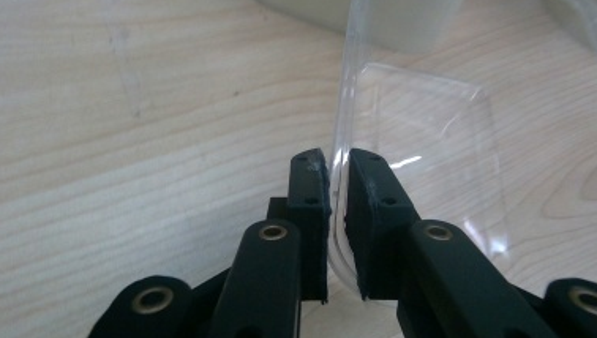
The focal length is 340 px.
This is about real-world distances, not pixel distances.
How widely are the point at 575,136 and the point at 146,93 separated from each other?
0.827ft

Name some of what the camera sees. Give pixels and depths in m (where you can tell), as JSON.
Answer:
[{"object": "clear plastic container", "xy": [435, 152]}, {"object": "pale wood-grain table", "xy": [125, 135], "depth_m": 0.180}]

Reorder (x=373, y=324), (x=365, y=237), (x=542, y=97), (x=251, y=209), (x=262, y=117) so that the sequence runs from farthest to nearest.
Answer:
1. (x=542, y=97)
2. (x=262, y=117)
3. (x=251, y=209)
4. (x=373, y=324)
5. (x=365, y=237)

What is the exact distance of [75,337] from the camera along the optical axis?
13.2cm

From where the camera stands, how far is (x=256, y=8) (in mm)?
238

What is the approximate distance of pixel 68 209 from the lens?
0.518 ft

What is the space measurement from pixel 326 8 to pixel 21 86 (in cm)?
18.3

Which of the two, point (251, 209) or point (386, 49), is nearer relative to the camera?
point (251, 209)

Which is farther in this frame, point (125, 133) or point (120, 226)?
point (125, 133)

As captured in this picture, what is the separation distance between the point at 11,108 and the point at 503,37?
1.021 ft

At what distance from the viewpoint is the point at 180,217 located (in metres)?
0.16

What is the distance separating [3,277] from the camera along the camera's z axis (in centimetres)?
14.1

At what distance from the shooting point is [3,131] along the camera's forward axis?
17.6cm

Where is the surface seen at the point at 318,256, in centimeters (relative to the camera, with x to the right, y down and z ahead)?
(0.5, 2.1, 8.2)

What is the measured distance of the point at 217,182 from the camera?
0.557ft

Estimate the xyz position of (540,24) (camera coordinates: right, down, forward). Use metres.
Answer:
(0.182, -0.108, 0.252)

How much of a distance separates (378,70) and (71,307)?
0.20 m

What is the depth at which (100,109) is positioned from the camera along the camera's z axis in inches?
7.37
